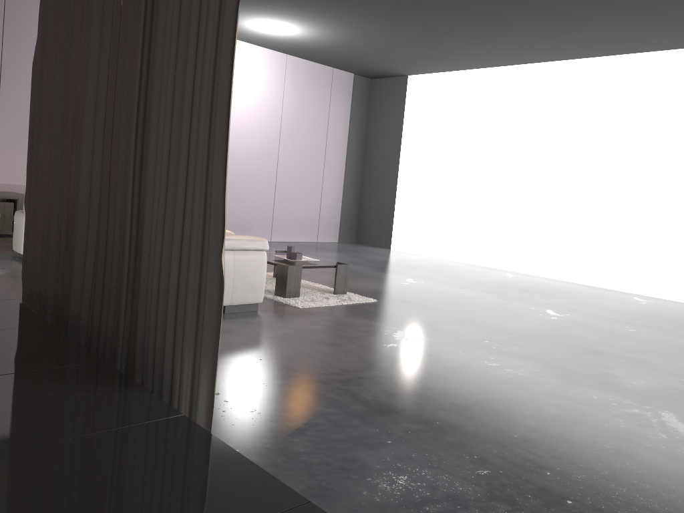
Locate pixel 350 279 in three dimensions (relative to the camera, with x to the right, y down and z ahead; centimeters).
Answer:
(9, 56, 629)

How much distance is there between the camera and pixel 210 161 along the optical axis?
179cm

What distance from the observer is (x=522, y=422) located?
2.57m

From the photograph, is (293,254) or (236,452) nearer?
(236,452)

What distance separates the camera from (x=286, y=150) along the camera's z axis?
959 centimetres

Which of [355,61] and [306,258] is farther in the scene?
[355,61]

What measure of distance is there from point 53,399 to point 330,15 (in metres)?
6.29

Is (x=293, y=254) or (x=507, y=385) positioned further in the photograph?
(x=293, y=254)

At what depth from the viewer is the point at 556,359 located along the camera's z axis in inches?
147

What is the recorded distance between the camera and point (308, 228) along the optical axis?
397 inches

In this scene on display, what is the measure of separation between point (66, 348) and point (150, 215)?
0.53 meters

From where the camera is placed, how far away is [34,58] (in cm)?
302

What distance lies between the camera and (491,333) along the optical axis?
430 centimetres

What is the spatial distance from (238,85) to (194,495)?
27.0 ft

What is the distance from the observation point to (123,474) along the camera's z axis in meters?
1.23

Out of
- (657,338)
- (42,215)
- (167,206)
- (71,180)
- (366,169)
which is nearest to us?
(167,206)

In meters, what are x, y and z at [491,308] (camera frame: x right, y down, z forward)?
(1.36, 0.73, 5.36)

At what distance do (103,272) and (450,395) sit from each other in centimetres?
168

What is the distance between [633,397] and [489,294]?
10.1ft

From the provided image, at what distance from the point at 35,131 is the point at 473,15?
5.02 meters

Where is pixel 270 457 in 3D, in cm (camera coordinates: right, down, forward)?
(-24, 79, 202)

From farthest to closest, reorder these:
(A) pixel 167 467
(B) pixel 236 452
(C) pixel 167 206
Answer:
(C) pixel 167 206 → (B) pixel 236 452 → (A) pixel 167 467

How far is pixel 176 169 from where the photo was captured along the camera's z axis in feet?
6.40
